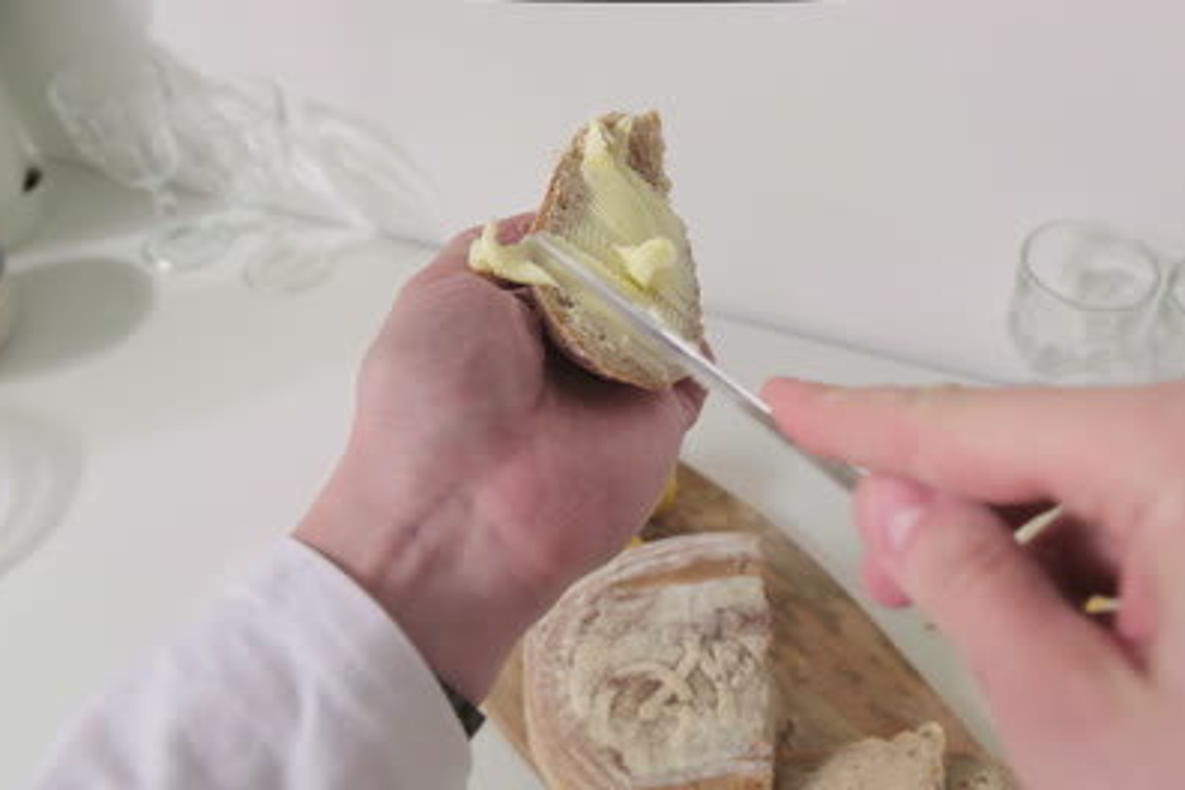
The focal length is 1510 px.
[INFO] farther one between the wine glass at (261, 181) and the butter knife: the wine glass
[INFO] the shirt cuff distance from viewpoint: 19.7 inches
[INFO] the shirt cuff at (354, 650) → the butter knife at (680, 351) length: 5.8 inches
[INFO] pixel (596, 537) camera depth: 23.3 inches
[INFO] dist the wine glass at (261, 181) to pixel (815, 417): 20.0 inches
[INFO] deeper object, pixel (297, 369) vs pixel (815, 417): pixel (297, 369)
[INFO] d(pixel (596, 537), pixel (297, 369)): 10.0 inches
